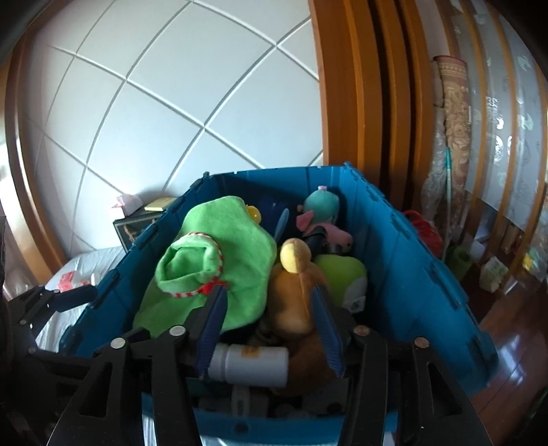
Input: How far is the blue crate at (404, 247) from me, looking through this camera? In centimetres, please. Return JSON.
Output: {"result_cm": 23.3}
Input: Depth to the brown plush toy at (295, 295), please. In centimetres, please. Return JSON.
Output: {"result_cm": 21.5}
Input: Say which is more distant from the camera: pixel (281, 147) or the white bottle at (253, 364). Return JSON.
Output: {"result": "pixel (281, 147)"}
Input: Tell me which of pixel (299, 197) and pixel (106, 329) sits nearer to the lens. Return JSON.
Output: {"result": "pixel (106, 329)"}
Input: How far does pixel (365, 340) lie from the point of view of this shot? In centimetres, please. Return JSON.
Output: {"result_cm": 6.8}
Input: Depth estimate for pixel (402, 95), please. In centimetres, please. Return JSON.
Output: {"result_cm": 52.8}
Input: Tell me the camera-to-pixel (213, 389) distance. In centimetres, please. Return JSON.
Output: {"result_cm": 18.1}
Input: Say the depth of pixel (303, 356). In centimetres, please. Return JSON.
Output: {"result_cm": 19.2}
